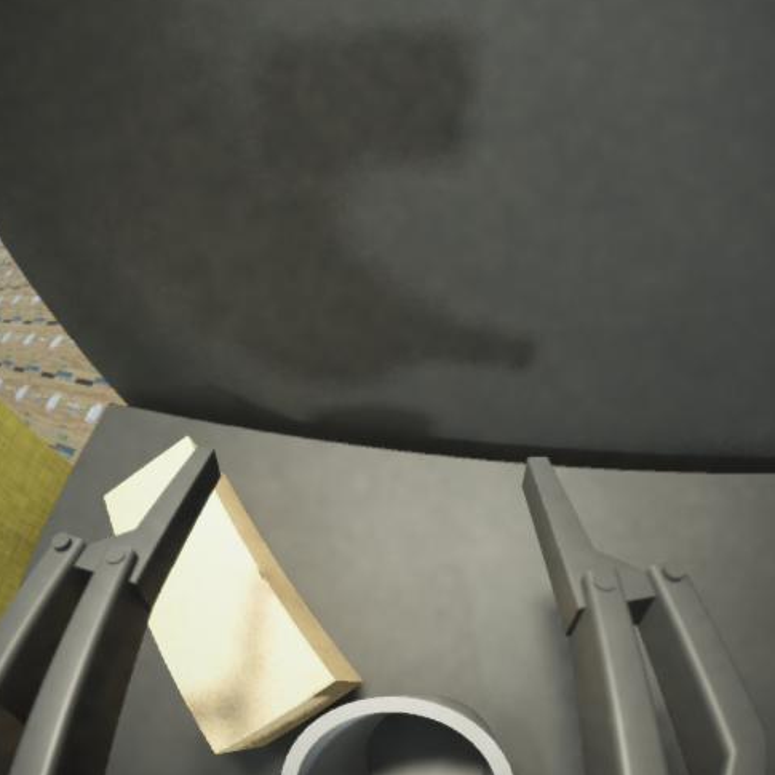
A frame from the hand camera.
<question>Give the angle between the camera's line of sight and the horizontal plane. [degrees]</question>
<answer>roughly 51 deg</answer>
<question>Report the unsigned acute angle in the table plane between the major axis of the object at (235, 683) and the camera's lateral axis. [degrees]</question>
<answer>roughly 53 deg</answer>
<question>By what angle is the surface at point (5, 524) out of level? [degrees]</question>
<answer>roughly 90 deg</answer>
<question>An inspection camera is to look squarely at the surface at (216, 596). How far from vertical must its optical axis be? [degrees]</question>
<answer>roughly 0 deg</answer>
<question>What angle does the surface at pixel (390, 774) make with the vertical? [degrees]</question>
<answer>roughly 90 deg</answer>
